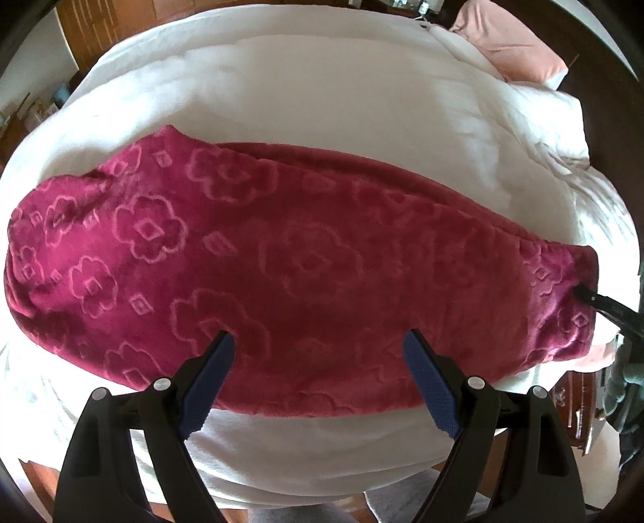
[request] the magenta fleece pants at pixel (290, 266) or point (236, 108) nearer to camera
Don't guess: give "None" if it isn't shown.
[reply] magenta fleece pants at pixel (290, 266)
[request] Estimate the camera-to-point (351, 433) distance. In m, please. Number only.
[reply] 0.215
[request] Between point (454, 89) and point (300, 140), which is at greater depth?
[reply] point (454, 89)
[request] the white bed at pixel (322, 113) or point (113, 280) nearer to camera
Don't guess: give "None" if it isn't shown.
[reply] point (113, 280)
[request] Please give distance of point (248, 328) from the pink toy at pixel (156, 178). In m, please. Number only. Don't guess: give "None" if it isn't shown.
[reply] None
